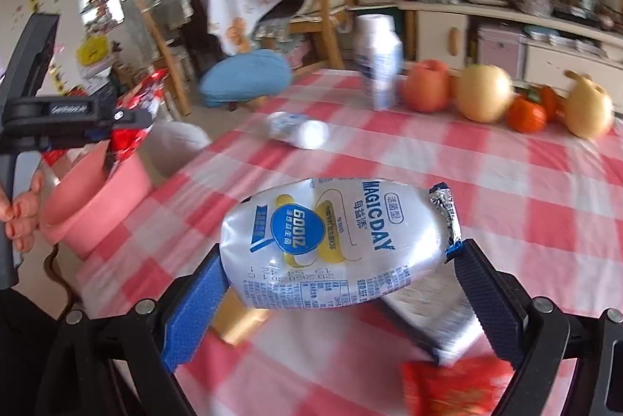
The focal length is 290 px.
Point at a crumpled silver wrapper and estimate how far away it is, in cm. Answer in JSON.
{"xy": [441, 311], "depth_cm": 15.0}
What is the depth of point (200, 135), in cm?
43.5
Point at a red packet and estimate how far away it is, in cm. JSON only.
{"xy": [128, 142], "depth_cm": 19.5}
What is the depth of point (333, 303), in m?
0.098
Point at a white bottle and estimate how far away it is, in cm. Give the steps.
Location: (379, 64)
Edge pixels: (357, 63), (402, 60)
Size in the image = √((402 − 357)² + (63 − 60)²) = 45 px
Physical size ≈ 6.2 cm
Distance = focal length × physical size ÷ size in the image = 290 × 6.2 ÷ 45 = 40.0 cm
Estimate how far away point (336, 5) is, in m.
1.357
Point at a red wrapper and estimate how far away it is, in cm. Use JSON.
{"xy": [453, 391], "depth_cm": 12.0}
